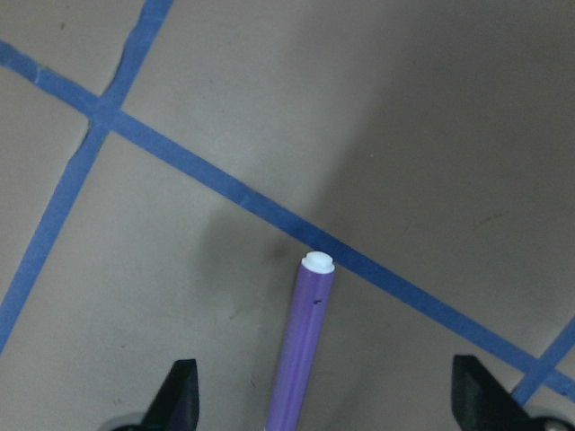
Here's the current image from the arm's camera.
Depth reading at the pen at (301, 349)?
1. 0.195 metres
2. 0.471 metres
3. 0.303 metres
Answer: 1
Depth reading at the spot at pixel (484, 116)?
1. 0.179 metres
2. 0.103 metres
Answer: 1
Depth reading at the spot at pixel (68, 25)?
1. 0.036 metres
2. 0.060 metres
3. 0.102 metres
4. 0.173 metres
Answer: 4
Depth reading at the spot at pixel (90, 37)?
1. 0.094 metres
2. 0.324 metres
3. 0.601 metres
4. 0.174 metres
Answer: 4
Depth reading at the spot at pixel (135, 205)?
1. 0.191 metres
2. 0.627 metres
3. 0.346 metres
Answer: 1
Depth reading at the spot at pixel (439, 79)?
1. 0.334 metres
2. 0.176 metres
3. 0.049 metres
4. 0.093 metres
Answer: 2
